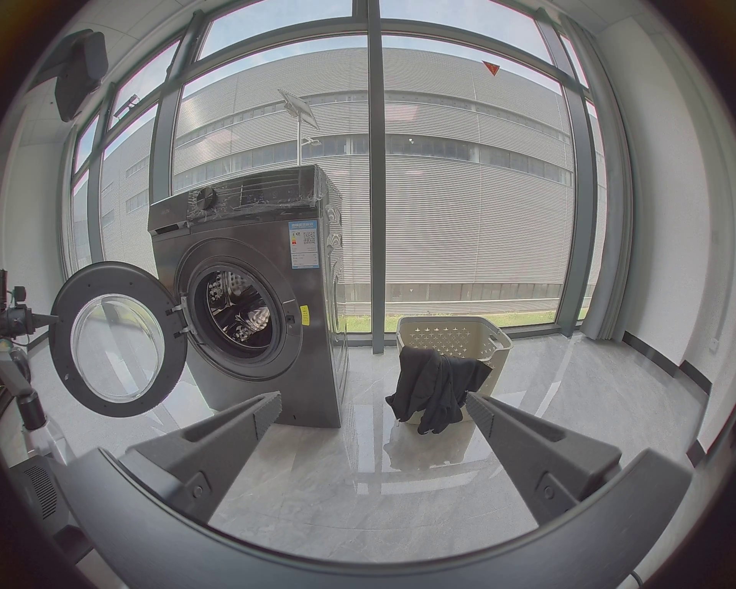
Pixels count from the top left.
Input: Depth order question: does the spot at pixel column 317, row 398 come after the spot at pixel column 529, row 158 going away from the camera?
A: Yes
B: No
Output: B
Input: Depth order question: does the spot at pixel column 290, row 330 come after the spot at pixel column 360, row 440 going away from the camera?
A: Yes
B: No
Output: B
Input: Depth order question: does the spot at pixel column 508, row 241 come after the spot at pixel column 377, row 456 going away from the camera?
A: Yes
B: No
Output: A
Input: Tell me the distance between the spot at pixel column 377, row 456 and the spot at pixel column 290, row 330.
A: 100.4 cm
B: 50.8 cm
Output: B
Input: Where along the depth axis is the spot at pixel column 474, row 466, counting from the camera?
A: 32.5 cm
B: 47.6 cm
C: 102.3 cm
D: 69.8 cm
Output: B
